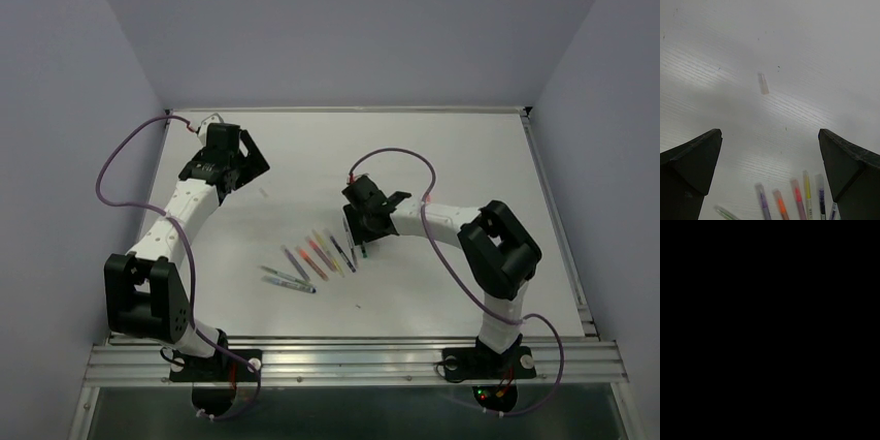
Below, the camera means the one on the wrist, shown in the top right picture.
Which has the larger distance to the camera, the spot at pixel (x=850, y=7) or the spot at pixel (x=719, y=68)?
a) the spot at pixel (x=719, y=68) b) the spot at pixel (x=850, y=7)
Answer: b
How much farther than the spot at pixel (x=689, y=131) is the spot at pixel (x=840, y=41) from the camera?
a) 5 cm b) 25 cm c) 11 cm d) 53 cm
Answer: a
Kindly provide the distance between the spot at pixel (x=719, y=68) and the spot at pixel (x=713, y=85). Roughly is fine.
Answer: 3 cm
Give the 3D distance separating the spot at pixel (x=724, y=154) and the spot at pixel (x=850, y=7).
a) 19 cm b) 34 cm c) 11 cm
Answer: b
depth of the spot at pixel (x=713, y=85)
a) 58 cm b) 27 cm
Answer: b
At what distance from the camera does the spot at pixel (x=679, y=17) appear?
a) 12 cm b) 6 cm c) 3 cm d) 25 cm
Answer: d
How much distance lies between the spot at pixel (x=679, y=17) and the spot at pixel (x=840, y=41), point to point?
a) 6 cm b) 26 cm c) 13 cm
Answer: b
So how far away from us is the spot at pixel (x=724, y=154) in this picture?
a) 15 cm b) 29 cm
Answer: b
